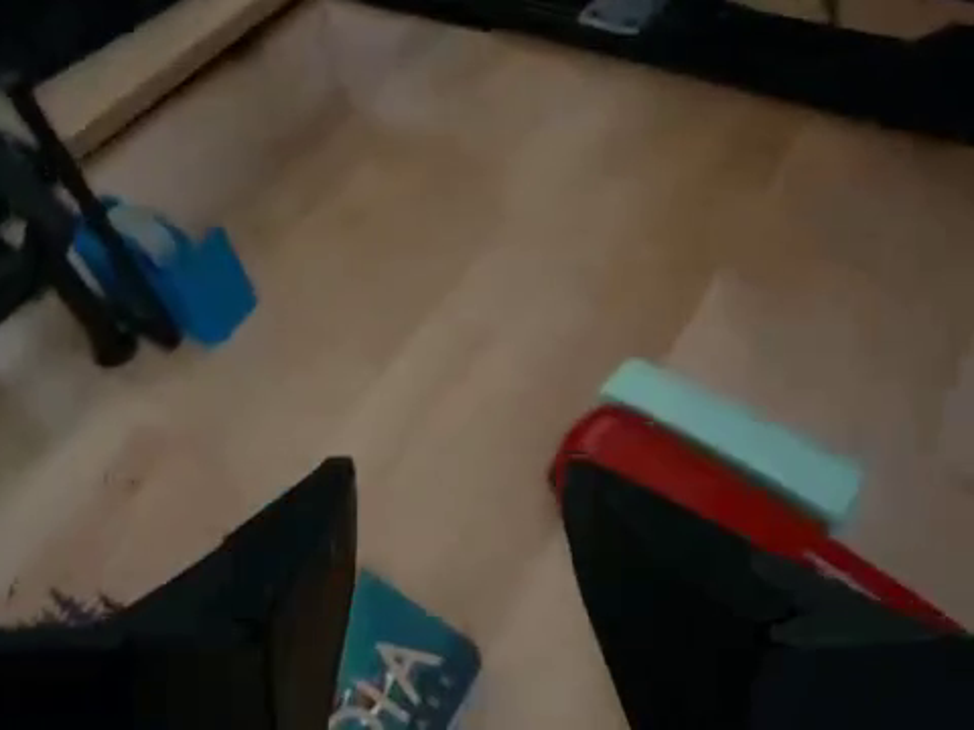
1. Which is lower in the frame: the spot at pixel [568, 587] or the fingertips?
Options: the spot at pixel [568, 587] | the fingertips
the spot at pixel [568, 587]
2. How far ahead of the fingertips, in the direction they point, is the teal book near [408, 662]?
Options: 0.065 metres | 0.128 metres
0.128 metres
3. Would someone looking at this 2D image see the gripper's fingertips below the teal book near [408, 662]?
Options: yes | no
no
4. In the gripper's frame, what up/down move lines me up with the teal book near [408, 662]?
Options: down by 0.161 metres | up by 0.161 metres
down by 0.161 metres
